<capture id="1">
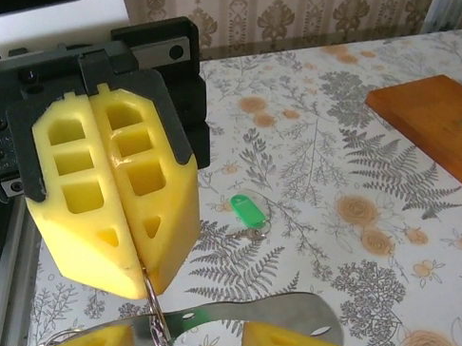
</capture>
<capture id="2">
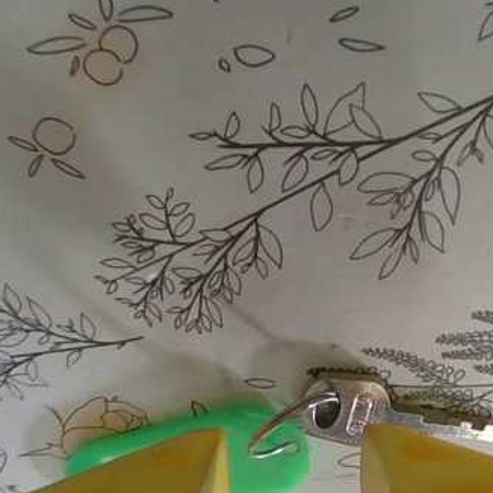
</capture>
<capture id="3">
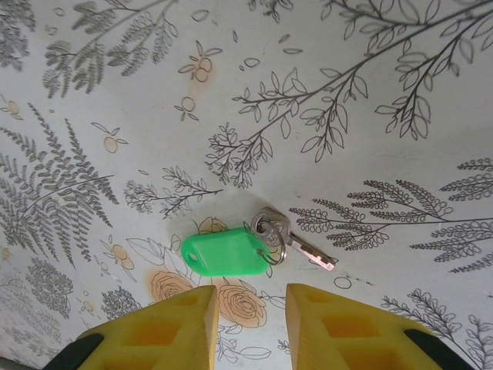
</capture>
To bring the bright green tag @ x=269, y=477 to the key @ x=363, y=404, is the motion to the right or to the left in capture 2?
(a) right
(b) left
a
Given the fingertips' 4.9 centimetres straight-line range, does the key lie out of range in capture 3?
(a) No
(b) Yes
a
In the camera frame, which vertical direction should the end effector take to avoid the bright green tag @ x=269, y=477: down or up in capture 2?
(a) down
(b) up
b
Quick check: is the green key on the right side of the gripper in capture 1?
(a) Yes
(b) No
a
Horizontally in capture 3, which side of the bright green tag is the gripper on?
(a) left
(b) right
b
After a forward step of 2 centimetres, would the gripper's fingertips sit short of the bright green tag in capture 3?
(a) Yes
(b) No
a
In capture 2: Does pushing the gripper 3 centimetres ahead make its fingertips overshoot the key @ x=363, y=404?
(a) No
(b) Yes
b
